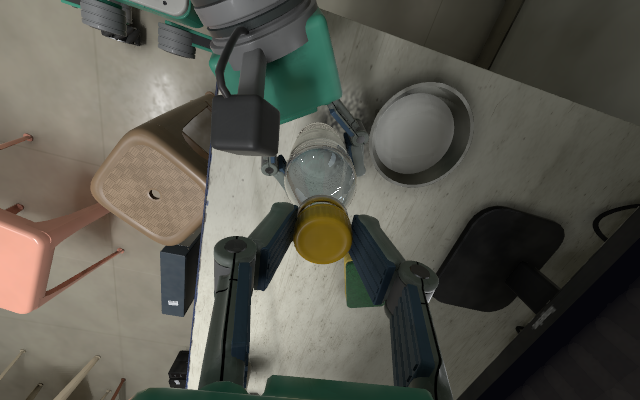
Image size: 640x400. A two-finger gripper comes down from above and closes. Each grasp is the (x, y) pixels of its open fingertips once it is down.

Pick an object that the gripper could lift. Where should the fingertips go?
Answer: [[432, 106], [449, 77]]

